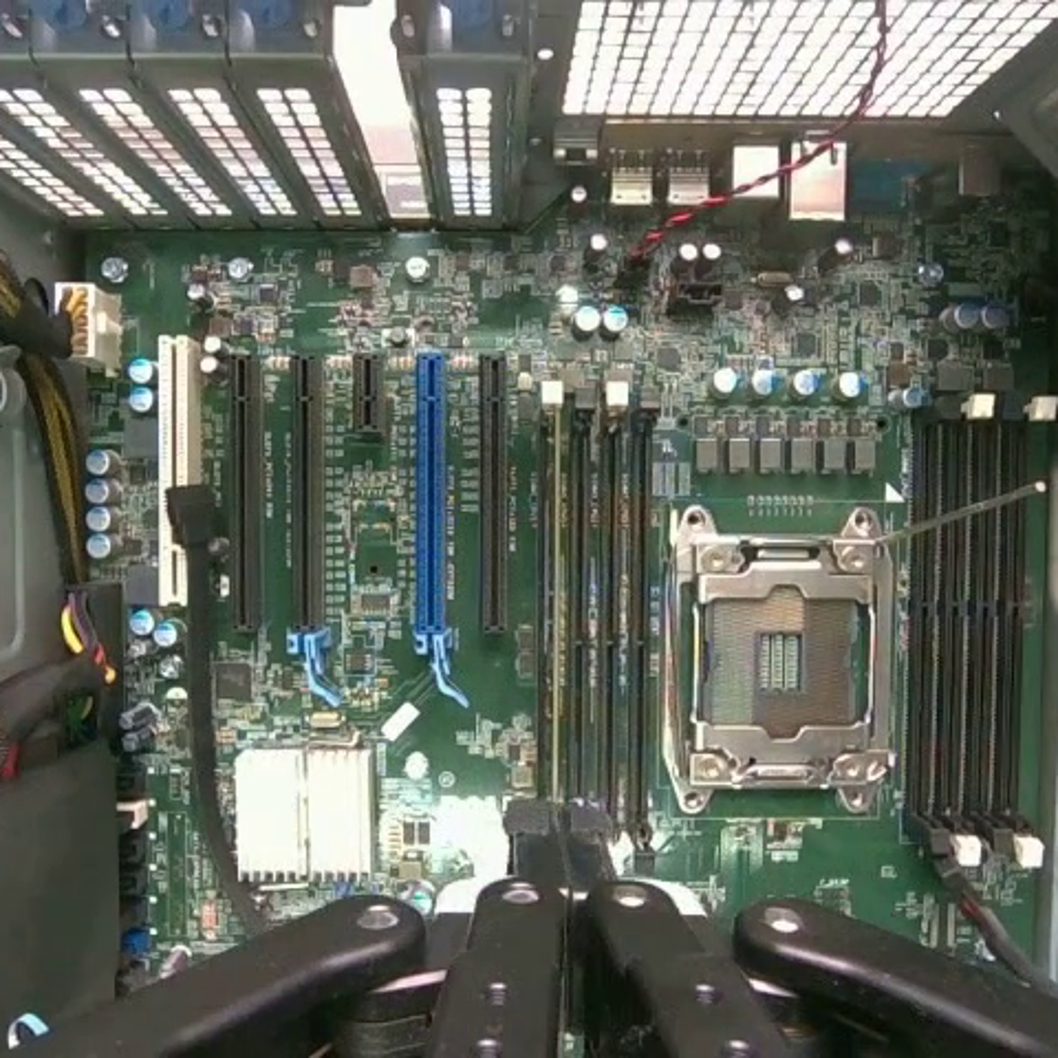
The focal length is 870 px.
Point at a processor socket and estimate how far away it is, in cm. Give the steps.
Position in the image: (779, 664)
Edge pixels: (779, 536), (779, 787)
Span in the image = 787 - 536 = 251 px
Physical span ≈ 8.5 cm
Distance = focal length * physical span / span in the image = 870 * 8.5 / 251 = 29.5 cm
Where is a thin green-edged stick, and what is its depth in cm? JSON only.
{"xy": [558, 598], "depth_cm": 29.2}
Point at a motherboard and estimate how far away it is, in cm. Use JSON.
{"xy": [373, 554], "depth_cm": 29.4}
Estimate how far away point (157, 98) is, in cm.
19.8
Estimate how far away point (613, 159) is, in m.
0.275
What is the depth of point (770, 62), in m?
0.223
